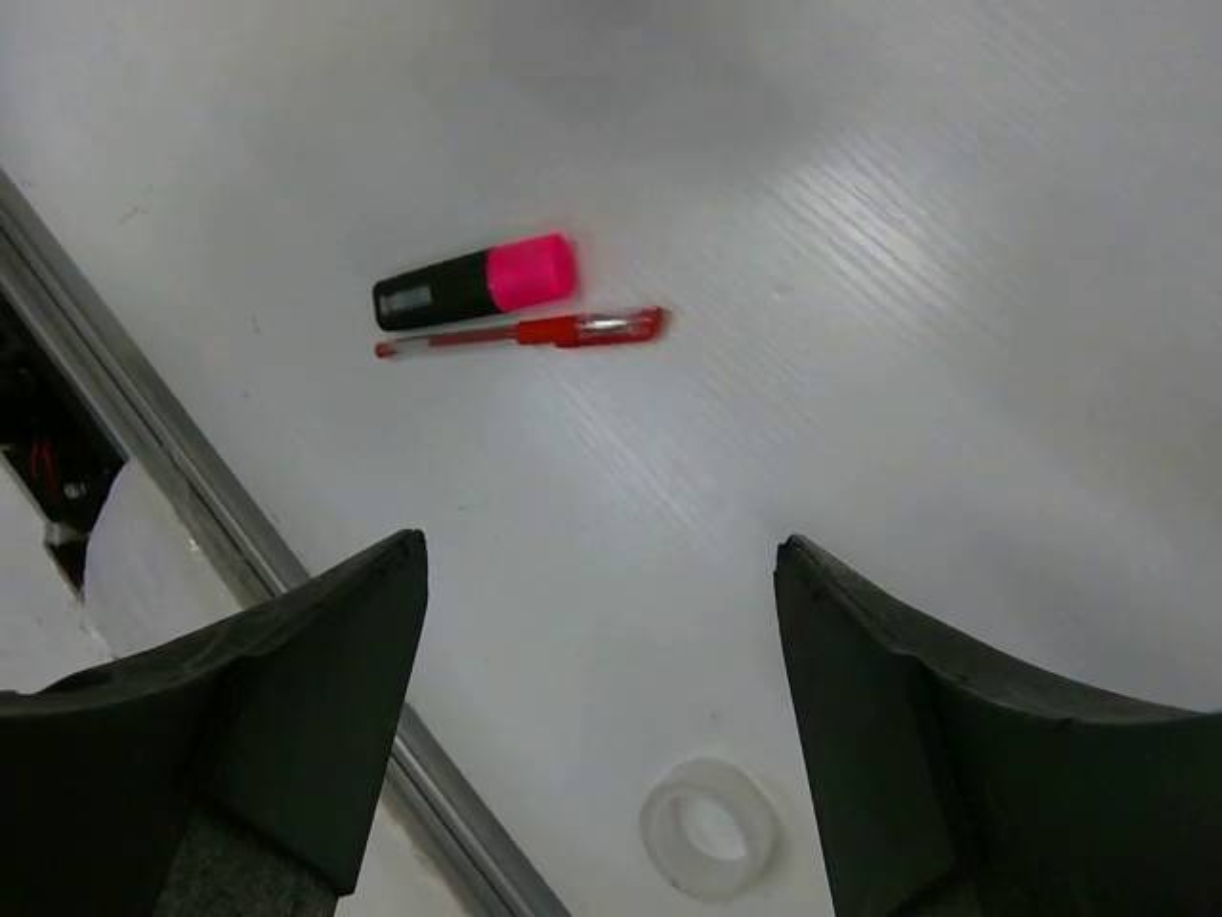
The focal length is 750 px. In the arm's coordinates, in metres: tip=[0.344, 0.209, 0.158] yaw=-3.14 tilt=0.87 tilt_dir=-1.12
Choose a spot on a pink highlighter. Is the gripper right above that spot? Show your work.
Pink highlighter: at (480, 281)
Where the gripper would land: (790, 469)
Gap right in the picture ≈ -0.126 m
Gap up in the picture ≈ 0.070 m
Picture right, in the arm's axes = (cos(yaw), sin(yaw)) = (cos(-3.14), sin(-3.14)) = (-1.000, -0.002)
Picture up, in the arm's axes = (-sin(yaw), cos(yaw)) = (0.002, -1.000)
Move = gap right × picture right + gap up × picture up = -0.126 × (-1.000, -0.002) + 0.070 × (0.002, -1.000) = (0.126, -0.070) m
Goal = tip + move = (0.344, 0.209) + (0.126, -0.070) = (0.470, 0.139) m
Length of the move = √(0.126² + (-0.070)²) = 0.144 m
Lined up (within 0.02 m)? 0.144 ≥ 0.02, so no
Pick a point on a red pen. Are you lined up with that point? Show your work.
Red pen: at (526, 331)
Where the gripper would land: (790, 469)
Gap right in the picture ≈ -0.110 m
Gap up in the picture ≈ 0.050 m
Picture right, in the arm's axes = (cos(yaw), sin(yaw)) = (cos(-3.14), sin(-3.14)) = (-1.000, -0.002)
Picture up, in the arm's axes = (-sin(yaw), cos(yaw)) = (0.002, -1.000)
Move = gap right × picture right + gap up × picture up = -0.110 × (-1.000, -0.002) + 0.050 × (0.002, -1.000) = (0.110, -0.050) m
Goal = tip + move = (0.344, 0.209) + (0.110, -0.050) = (0.454, 0.159) m
Length of the move = √(0.110² + (-0.050)²) = 0.121 m
Lined up (within 0.02 m)? 0.121 ≥ 0.02, so no
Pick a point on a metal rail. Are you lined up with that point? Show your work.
Metal rail: at (182, 480)
Where the gripper would land: (790, 469)
Gap right in the picture ≈ -0.377 m
Gap up in the picture ≈ -0.033 m
Picture right, in the arm's axes = (cos(yaw), sin(yaw)) = (cos(-3.14), sin(-3.14)) = (-1.000, -0.002)
Picture up, in the arm's axes = (-sin(yaw), cos(yaw)) = (0.002, -1.000)
Move = gap right × picture right + gap up × picture up = -0.377 × (-1.000, -0.002) + (-0.033) × (0.002, -1.000) = (0.377, 0.034) m
Goal = tip + move = (0.344, 0.209) + (0.377, 0.034) = (0.721, 0.243) m
Length of the move = √(0.377² + 0.034²) = 0.379 m
Lined up (within 0.02 m)? 0.379 ≥ 0.02, so no
